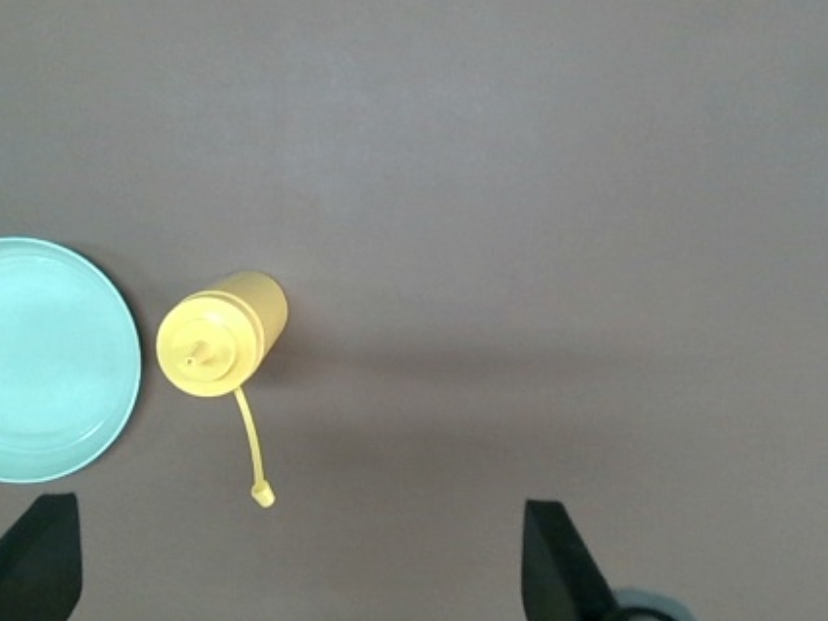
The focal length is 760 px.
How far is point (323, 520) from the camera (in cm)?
62.6
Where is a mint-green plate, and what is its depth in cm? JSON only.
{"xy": [16, 358], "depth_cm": 61.7}
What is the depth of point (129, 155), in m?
0.61
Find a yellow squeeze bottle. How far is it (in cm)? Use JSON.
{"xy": [217, 336], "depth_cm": 44.8}
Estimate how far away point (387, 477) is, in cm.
62.3
